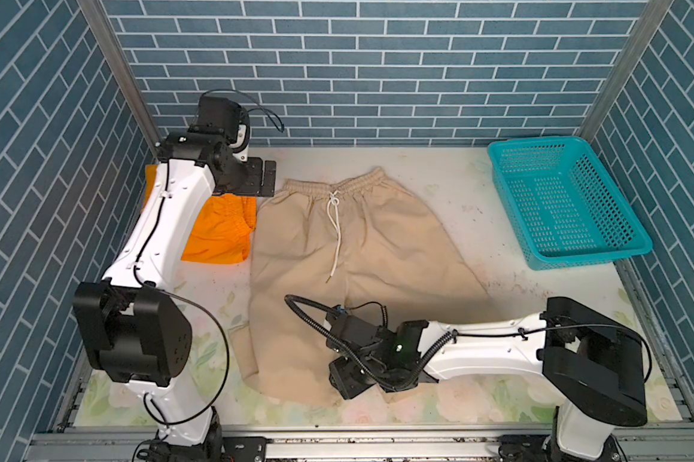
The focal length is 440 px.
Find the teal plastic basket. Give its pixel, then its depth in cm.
(563, 213), 110.7 cm
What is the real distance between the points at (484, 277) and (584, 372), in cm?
53.7
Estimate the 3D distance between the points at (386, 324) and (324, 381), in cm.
18.6
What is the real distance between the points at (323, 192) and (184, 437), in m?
0.621
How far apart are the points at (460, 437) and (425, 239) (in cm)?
41.5
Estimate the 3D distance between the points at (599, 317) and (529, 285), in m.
0.493
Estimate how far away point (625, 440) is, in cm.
78.5
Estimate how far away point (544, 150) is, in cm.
113.6
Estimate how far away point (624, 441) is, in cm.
78.5
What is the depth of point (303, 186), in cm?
112.5
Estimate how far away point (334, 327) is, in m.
0.701
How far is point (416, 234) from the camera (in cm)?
105.0
